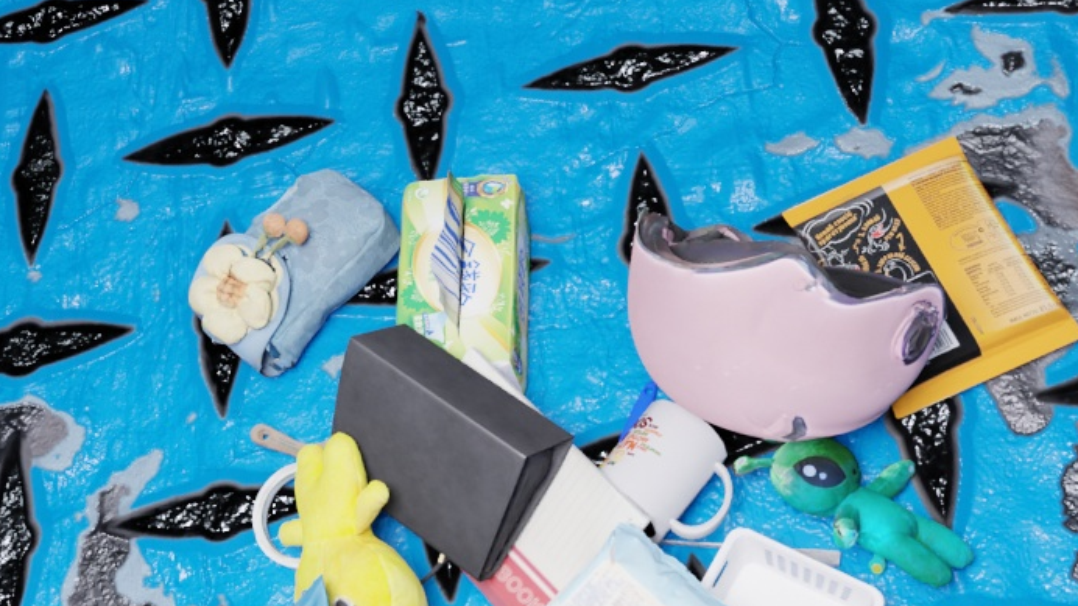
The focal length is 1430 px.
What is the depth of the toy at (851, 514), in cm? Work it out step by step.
Endpoints: (789, 442), (962, 567)
Actual size ≈ 16.6 cm
Apparent size = √((962 − 789)² + (567 − 442)²) = 213 px
Depth = focal length × actual size ÷ apparent size = 1430 × 16.6 ÷ 213 = 111.4 cm
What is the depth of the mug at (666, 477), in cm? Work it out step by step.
Endpoints: (638, 415), (724, 518)
Actual size ≈ 10.7 cm
Apparent size = √((724 − 638)² + (518 − 415)²) = 134 px
Depth = focal length × actual size ÷ apparent size = 1430 × 10.7 ÷ 134 = 114.2 cm
